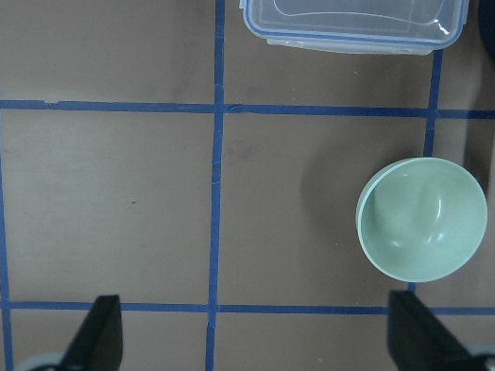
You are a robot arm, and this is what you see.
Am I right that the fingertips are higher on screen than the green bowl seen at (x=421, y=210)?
no
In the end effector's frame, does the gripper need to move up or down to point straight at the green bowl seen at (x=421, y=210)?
down
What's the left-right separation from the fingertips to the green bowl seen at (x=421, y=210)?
right 8.5 inches
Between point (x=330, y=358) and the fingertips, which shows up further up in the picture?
the fingertips
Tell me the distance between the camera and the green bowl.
19.6 inches
